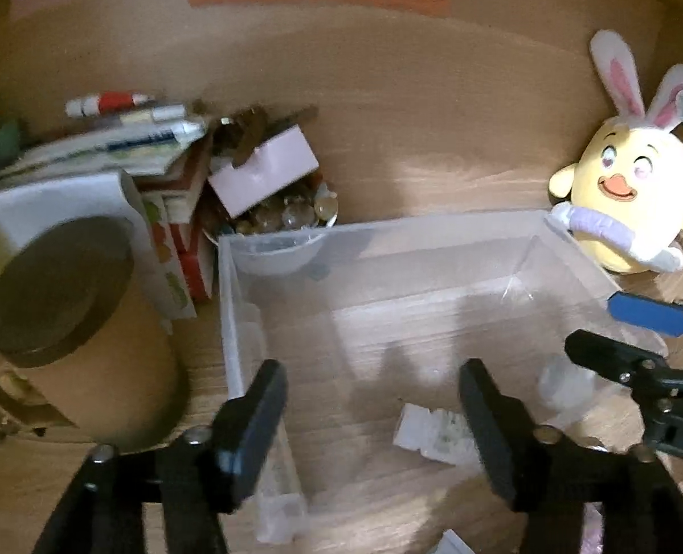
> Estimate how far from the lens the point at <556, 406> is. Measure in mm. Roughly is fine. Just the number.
206
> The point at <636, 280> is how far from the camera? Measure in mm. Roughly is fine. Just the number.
317
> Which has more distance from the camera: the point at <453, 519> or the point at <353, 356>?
point at <353, 356>
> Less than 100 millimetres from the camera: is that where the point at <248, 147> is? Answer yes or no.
No.
